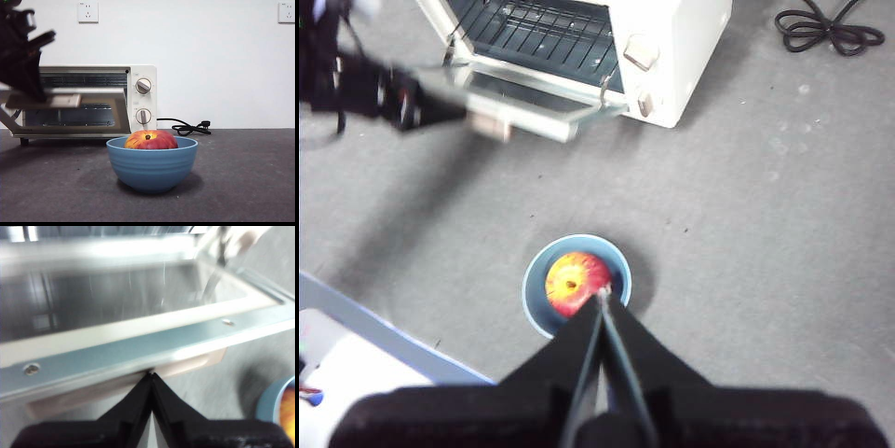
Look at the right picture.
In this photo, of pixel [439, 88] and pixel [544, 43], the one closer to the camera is pixel [439, 88].
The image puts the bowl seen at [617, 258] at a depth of 47.6 centimeters.
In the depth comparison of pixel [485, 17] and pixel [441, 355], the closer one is pixel [441, 355].
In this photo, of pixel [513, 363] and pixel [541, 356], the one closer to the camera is pixel [541, 356].
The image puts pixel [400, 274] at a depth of 56.1 centimeters.
